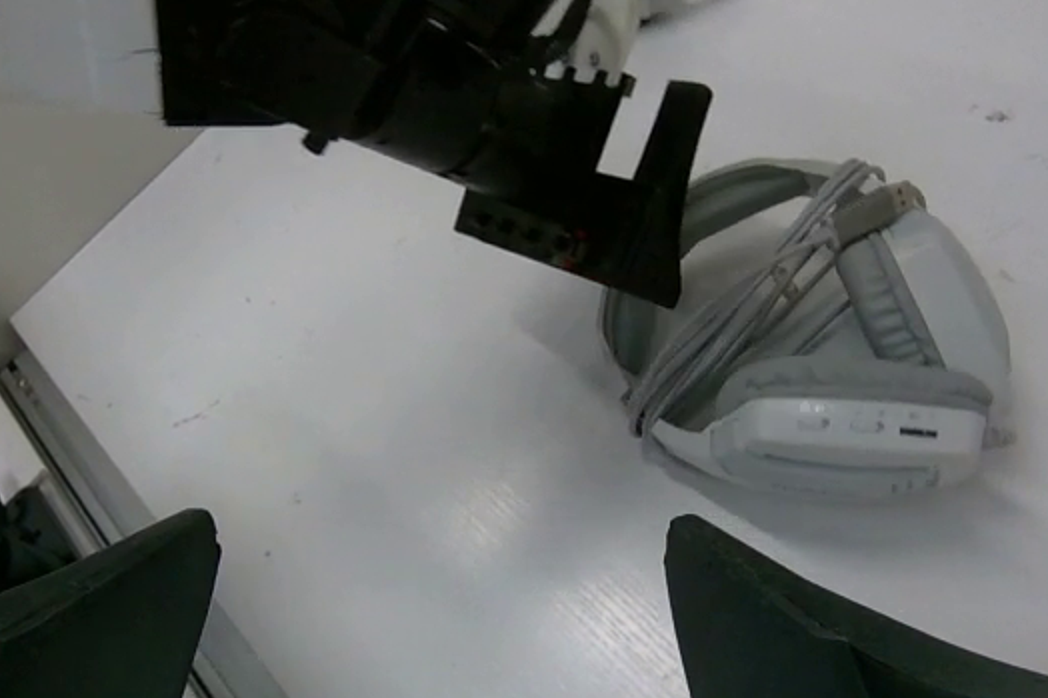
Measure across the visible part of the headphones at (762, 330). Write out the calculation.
Physical span ≈ 19.6 cm
Edge pixels: (603, 330), (1005, 330)
Span in pixels = 1005 - 603 = 402 px
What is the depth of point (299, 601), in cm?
49.3
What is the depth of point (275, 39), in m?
0.260
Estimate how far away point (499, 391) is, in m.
0.512
